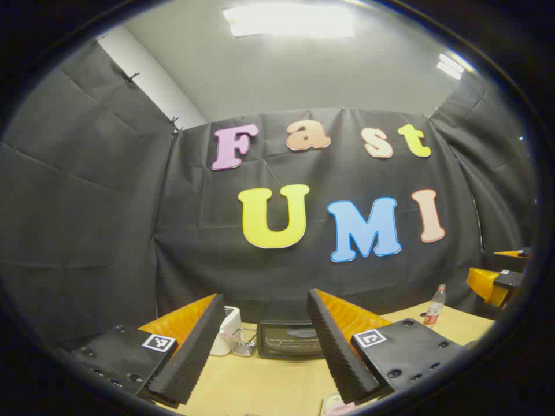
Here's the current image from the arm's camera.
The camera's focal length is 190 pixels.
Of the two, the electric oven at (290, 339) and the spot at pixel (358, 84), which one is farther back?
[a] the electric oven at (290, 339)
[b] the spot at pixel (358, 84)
b
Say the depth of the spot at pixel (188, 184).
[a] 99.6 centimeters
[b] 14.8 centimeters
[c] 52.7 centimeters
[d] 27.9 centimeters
a
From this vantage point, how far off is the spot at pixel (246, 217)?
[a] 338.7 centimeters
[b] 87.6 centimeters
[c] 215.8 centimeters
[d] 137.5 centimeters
b
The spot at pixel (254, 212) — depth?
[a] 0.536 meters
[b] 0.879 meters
b
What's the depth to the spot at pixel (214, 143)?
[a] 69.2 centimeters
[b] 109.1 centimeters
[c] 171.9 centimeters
b
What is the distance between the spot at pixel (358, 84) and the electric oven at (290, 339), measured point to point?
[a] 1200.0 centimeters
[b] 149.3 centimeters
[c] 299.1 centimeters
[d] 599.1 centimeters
c
